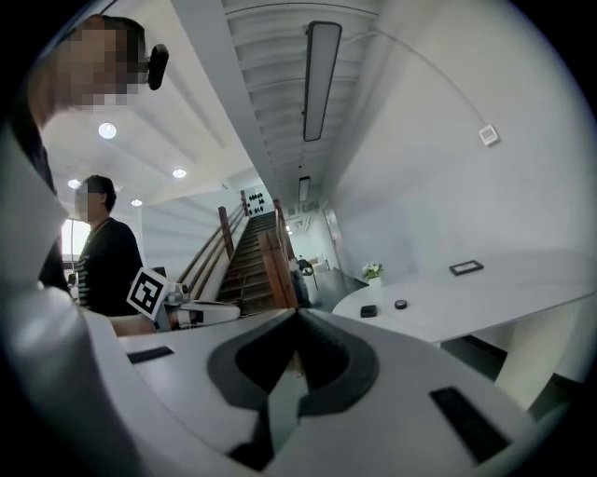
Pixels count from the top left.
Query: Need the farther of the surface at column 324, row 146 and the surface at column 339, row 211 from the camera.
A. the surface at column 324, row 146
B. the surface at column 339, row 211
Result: B. the surface at column 339, row 211
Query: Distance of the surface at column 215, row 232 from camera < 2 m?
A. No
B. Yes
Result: A. No
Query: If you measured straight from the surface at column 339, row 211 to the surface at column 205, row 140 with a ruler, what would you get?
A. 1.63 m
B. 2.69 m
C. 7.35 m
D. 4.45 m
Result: D. 4.45 m
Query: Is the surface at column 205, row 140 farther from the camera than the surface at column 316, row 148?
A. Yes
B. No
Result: A. Yes
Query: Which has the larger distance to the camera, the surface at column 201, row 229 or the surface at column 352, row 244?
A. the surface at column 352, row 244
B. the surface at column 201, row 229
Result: A. the surface at column 352, row 244
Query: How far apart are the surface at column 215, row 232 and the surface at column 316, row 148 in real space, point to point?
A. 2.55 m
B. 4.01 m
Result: A. 2.55 m
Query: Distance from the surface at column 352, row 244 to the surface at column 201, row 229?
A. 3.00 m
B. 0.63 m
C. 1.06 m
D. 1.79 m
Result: A. 3.00 m
